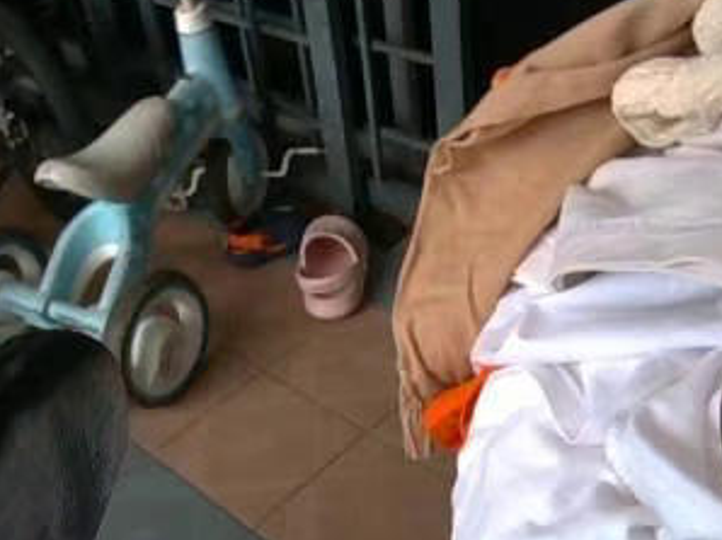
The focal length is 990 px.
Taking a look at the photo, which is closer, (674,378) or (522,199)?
(674,378)

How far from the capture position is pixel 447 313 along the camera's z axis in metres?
0.426

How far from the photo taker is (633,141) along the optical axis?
404 millimetres

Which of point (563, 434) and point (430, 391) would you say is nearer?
point (563, 434)

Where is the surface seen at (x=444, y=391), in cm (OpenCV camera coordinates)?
(3.8, 5.5, 44.2)

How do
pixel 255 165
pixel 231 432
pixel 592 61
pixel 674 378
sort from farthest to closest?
1. pixel 255 165
2. pixel 231 432
3. pixel 592 61
4. pixel 674 378

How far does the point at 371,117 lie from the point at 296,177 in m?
0.170

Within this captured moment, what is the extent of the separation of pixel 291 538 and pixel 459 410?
0.721 m

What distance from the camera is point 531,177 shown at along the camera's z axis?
41.8 centimetres

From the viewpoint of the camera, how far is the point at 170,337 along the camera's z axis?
4.113ft

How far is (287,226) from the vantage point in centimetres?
147.5

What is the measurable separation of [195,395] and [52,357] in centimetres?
122.3

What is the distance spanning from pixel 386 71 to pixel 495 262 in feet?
3.314

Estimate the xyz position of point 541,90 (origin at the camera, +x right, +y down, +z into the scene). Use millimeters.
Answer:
(74, -73, 405)

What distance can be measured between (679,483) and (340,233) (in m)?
1.133

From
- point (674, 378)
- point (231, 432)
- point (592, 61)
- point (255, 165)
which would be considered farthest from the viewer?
point (255, 165)

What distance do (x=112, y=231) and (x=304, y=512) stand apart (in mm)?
461

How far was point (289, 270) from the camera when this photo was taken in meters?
1.460

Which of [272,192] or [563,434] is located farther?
[272,192]

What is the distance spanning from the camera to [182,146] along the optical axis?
4.455 ft

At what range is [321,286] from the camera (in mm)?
1344

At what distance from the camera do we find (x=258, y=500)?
1.131 m

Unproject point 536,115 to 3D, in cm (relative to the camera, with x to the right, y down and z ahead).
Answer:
(7.4, -6.5, 41.7)
